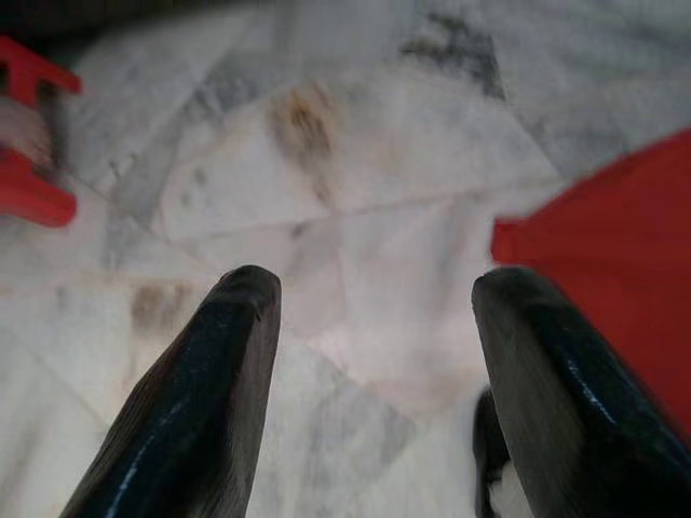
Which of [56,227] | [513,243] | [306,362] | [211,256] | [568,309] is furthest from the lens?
[56,227]

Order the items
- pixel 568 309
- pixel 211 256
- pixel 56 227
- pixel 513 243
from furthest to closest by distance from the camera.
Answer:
pixel 56 227, pixel 211 256, pixel 513 243, pixel 568 309

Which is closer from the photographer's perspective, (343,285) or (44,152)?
(343,285)

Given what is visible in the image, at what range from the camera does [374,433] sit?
642 millimetres

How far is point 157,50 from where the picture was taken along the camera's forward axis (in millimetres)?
878

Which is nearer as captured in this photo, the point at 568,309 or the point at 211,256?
the point at 568,309

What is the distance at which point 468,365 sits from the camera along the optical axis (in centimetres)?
63.5

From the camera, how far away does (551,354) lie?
0.066 meters

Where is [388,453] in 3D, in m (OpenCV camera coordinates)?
(0.059, 0.284, 0.633)

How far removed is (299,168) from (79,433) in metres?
0.597

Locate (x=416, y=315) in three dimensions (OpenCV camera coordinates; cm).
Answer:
(10.4, 8.7, 66.5)

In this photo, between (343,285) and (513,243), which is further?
(343,285)

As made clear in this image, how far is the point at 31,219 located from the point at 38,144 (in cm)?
14.1

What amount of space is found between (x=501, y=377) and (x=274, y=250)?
0.666 meters

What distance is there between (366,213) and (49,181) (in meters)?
0.661

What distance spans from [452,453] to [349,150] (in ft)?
1.651

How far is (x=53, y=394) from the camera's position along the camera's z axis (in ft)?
2.574

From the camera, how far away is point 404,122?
0.740m

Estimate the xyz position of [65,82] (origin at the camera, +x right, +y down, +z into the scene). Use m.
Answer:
(-0.563, -0.352, 0.868)

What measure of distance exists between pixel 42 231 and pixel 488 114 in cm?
87.0

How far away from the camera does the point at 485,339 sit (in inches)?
3.83

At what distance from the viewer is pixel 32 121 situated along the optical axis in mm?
788

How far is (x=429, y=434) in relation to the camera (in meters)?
0.627
